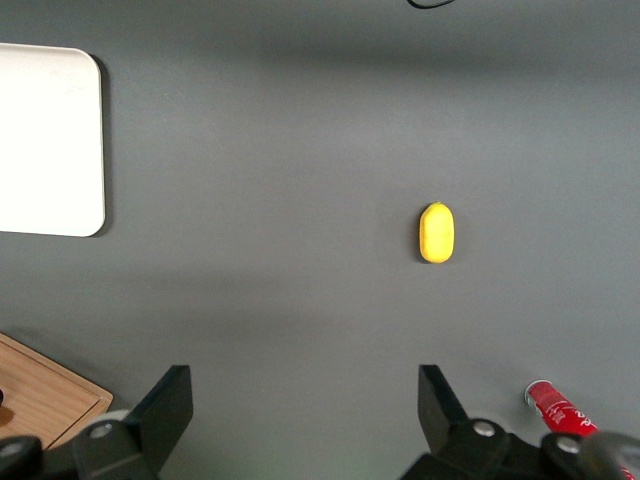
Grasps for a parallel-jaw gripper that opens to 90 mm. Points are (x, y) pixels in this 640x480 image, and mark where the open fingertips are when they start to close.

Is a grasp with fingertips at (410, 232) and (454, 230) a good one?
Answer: Yes

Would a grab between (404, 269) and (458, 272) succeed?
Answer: No

